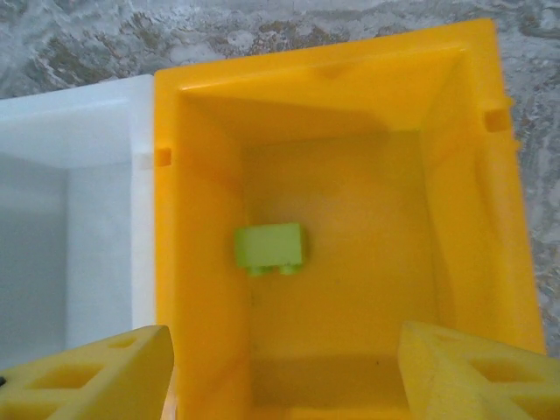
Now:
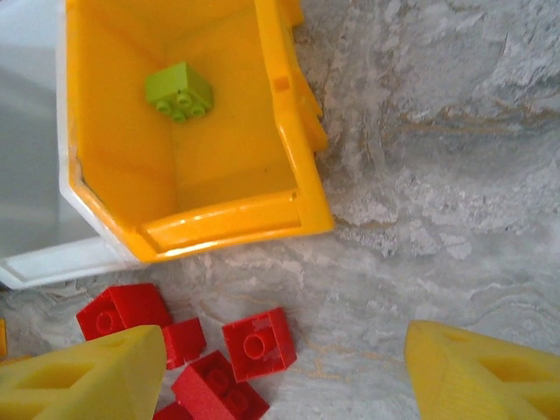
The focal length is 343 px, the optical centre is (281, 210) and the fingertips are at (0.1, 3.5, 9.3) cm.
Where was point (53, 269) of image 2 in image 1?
out of view
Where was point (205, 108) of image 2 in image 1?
[297, 265]
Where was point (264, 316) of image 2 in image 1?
out of view
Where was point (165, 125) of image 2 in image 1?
[242, 283]
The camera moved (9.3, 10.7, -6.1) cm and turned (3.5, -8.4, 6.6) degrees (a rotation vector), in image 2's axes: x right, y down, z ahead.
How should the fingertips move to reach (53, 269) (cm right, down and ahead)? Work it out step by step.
Match in image 1: out of view, so can't triangulate
Depth by eye ~ 22.8 cm
Right of the camera ~ -15.3 cm
Down from the camera ~ 4.0 cm
Offset = (right, down, depth) - fingertips = (-15.3, 4.0, 22.8) - (0.1, 3.5, 9.3) = (-15.4, 0.5, 13.5) cm
Between the fingers? no
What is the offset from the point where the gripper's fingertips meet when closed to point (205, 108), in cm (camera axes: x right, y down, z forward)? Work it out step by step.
Match in image 1: (297, 265)
Lens distortion: small
With the camera's turn undone = (297, 265) rotated by (-3.5, 8.4, -6.6) degrees = (356, 283)
Shift in y = 283 - 108 = 175 px
Pixels from centre = 283 - 210 = 73 px
Depth = (focal length * move down - pixels from centre * move ahead) / shift = (343 * 10.7 - 73 * (-6.1)) / 175 = (3670.1 - (-445.3)) / 175 = 4115.4 / 175 = 23.5 cm
Right of the camera = (x - centre x) * depth / focal length = (205 - 281) * 23.5 / 343 = -5.2 cm
Down from the camera = (y - centre y) * depth / focal length = (108 - 210) * 23.5 / 343 = -7.0 cm
Offset = (right, down, depth) - fingertips = (-5.2, -7.0, 23.5) - (0.1, 3.5, 9.3) = (-5.3, -10.5, 14.2) cm
Between the fingers? no
